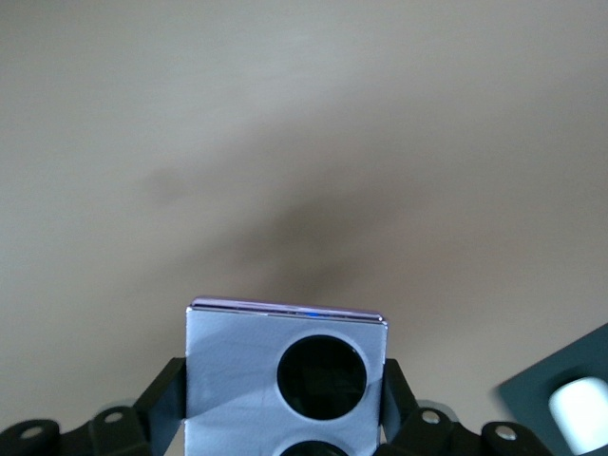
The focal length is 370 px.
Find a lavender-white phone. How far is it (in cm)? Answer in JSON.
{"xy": [285, 375], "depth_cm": 13.2}
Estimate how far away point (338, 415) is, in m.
0.13
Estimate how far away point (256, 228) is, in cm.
33.6
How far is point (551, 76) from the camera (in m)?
0.31
